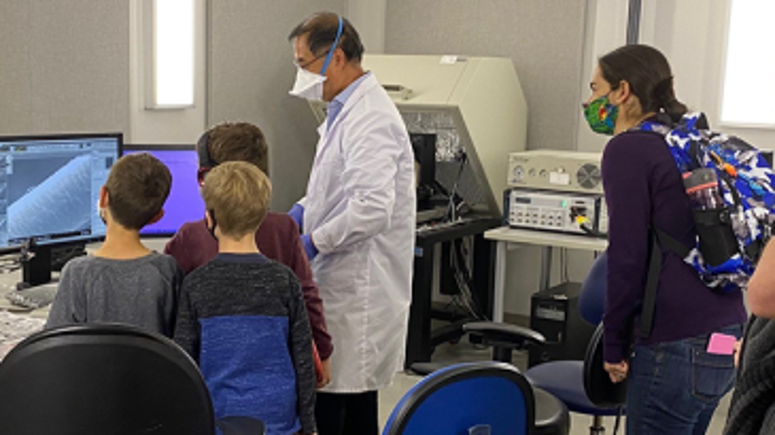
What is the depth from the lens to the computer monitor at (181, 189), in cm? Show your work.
Edges: (163, 145), (163, 237)
Physical size parallel to the image plane ≈ 27.7 cm
Size in pixels = 237 − 145 = 92 px
Focal length ≈ 1110 px
Depth = focal length × physical size / size in pixels = 1110 × 27.7 / 92 = 334.2 cm
